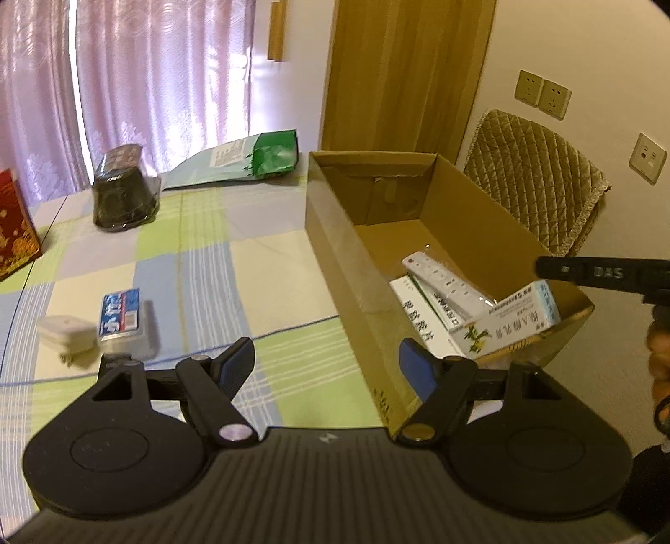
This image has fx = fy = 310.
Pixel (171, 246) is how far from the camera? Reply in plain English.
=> Pixel (171, 246) sits about 0.421 m away.
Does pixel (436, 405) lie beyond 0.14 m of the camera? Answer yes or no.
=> no
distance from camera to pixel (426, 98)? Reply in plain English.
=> It's roughly 0.735 m from the lens.
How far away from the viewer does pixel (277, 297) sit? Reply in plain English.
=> Looks like 0.377 m.
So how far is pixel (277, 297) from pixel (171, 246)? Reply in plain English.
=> Close to 0.189 m.
